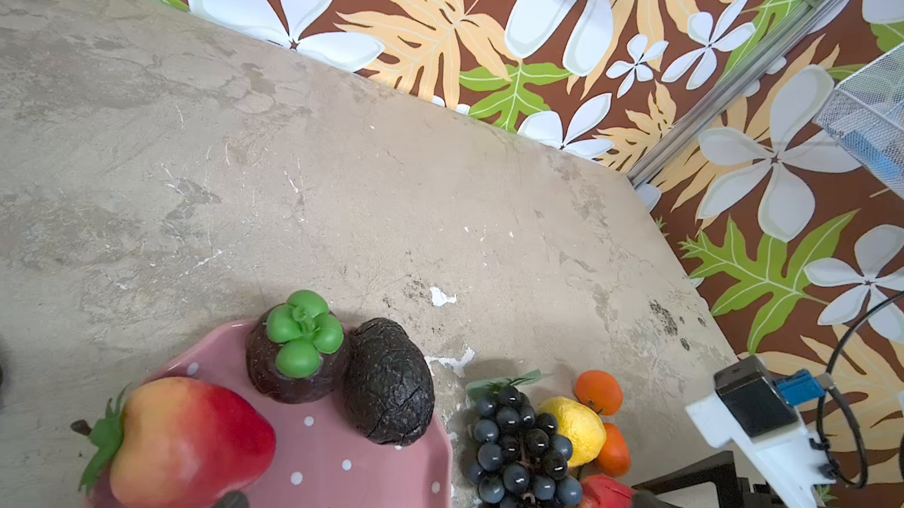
the lemon @ <579, 423>–the pink dotted fruit bowl @ <351, 500> distance: 18.3 centimetres
width across the green-topped mangosteen @ <294, 340>: 6.0 centimetres
larger camera distance the lemon or the green-topped mangosteen @ <294, 340>: the lemon
the pink dotted fruit bowl camera depth: 23.9 centimetres
